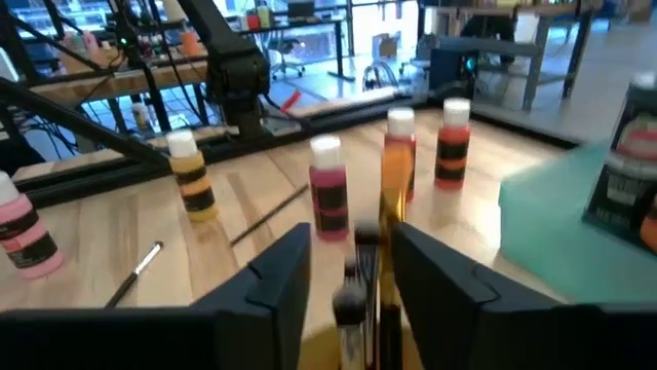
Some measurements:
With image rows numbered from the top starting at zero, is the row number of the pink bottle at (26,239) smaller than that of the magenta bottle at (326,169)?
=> no
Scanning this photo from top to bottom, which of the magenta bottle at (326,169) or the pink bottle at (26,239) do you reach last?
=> the pink bottle
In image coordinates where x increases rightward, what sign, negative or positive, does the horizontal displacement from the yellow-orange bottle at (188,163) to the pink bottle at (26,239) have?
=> negative
